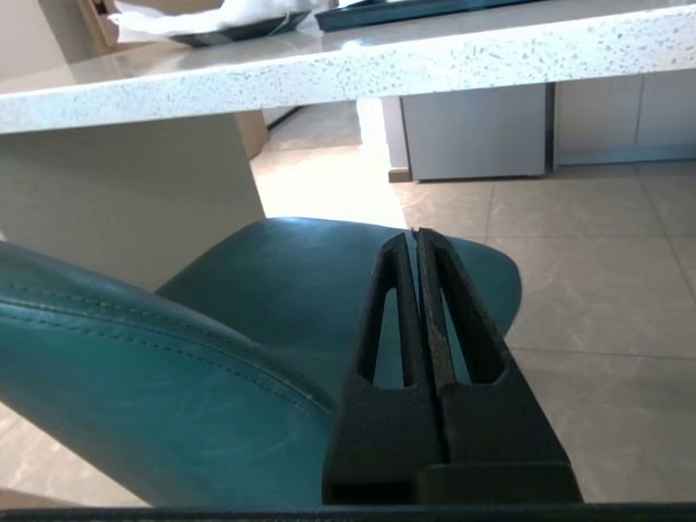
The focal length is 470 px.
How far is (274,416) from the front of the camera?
22.6 cm

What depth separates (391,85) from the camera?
35.2 centimetres

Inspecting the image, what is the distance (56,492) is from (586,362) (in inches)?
51.26

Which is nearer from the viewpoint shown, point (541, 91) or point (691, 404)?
point (691, 404)

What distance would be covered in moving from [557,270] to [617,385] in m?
0.497

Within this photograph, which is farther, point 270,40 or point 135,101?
point 270,40

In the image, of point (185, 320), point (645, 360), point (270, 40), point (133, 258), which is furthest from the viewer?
point (645, 360)

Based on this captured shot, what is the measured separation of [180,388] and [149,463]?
0.229 feet

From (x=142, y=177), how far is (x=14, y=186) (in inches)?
8.81

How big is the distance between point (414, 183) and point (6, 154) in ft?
5.926

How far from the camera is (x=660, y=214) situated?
158.5 centimetres

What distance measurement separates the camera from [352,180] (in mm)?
2458

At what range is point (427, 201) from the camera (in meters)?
2.061

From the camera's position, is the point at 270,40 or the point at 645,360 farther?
the point at 645,360

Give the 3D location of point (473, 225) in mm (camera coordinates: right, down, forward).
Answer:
(497, -140, 1802)

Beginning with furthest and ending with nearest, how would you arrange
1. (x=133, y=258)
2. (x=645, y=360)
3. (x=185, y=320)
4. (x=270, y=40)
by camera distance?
(x=645, y=360)
(x=133, y=258)
(x=270, y=40)
(x=185, y=320)

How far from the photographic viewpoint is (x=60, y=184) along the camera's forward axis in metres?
0.723

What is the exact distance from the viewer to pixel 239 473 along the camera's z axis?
24.3 centimetres

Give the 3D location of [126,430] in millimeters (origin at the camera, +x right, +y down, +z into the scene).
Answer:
(-101, 78, 219)

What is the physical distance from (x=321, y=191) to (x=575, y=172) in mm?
1213

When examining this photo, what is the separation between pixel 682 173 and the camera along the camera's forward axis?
1789 millimetres

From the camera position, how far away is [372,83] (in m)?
0.356

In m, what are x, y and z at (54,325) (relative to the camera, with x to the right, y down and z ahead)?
(-0.110, 0.024, 0.182)
